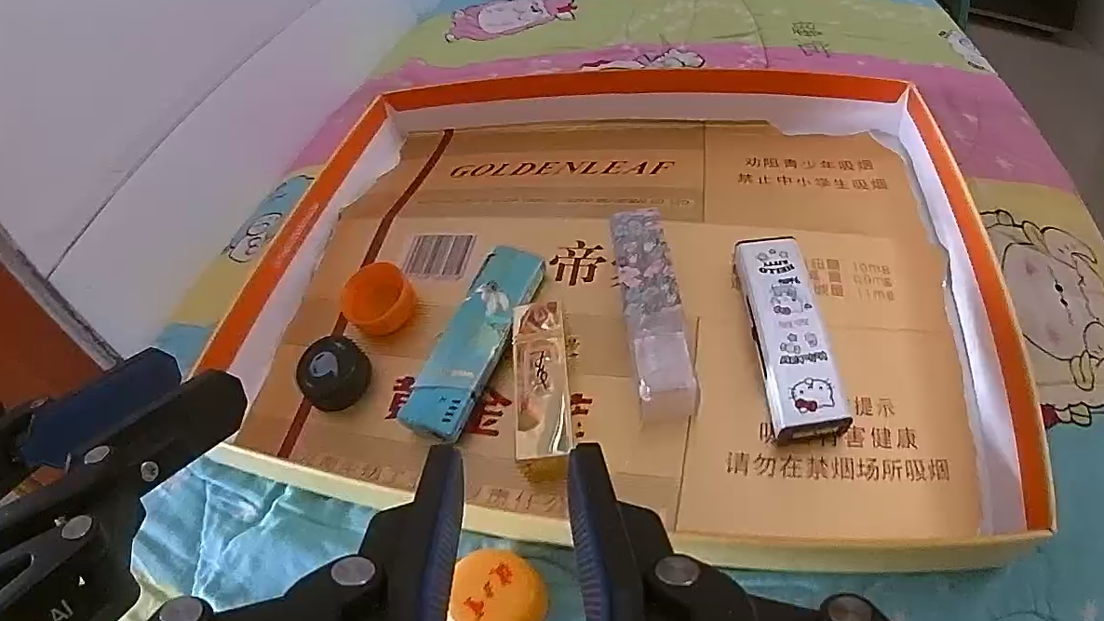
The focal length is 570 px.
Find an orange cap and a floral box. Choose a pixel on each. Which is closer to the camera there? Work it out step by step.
Orange cap: pixel (379, 297), depth ≈ 23.6 cm
Floral box: pixel (652, 315), depth ≈ 18.6 cm
Comparison: 18.6 < 23.6
Closer to the camera: floral box
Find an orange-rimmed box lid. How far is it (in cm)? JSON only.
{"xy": [982, 241], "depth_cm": 16.0}
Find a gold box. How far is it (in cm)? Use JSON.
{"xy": [545, 395], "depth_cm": 18.0}
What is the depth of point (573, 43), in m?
0.384
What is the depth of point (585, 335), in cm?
21.1
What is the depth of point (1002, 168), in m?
0.219
